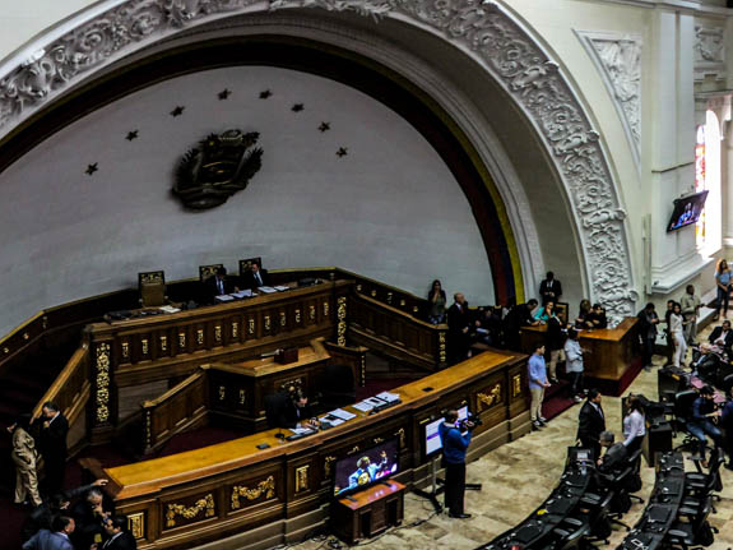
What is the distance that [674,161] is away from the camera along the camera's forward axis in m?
19.7

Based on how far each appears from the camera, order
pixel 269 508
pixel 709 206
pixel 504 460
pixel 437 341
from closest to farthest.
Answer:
pixel 269 508
pixel 504 460
pixel 437 341
pixel 709 206

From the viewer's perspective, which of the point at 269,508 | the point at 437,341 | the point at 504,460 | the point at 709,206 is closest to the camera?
the point at 269,508

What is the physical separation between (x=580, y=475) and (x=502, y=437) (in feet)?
9.59

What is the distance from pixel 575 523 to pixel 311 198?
9012mm

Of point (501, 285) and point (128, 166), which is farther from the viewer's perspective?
point (501, 285)

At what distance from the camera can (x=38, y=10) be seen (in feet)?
36.1

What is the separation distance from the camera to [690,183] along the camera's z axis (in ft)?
68.4

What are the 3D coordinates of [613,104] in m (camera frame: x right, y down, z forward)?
(3.89, -2.69, 18.21)

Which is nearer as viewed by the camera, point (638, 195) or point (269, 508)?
point (269, 508)

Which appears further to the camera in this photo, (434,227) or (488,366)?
(434,227)

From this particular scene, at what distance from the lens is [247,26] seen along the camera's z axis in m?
15.1

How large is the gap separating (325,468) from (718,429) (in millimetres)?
5006

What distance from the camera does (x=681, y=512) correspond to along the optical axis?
11.8m

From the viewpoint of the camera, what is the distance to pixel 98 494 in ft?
35.9

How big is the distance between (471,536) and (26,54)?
21.3ft

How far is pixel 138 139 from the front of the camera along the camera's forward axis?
16355mm

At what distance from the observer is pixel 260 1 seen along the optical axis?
523 inches

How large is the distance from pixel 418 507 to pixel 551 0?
7.54 m

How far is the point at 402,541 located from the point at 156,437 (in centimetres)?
412

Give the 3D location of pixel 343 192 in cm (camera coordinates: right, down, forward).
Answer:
(-35, -136, 1949)

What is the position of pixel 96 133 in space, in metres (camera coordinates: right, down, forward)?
(-3.43, -1.82, 15.67)

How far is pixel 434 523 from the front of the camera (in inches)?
511
